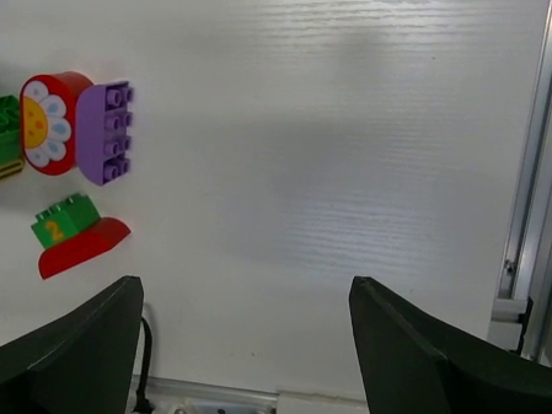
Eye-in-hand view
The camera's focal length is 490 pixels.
Say the depth of point (52, 231).
Options: 12.6 inches | 20.7 inches
Answer: 12.6 inches
Say the depth of point (218, 167).
Options: 22.2 inches | 4.0 inches | 12.5 inches | 7.1 inches
Answer: 12.5 inches
Say the depth of point (82, 387).
Options: 3.7 inches | 1.9 inches
Answer: 3.7 inches
Say the depth of point (344, 396).
Options: 14.1 inches | 7.8 inches
Answer: 14.1 inches
Say the depth of point (314, 280).
Options: 9.3 inches | 13.1 inches
Answer: 13.1 inches
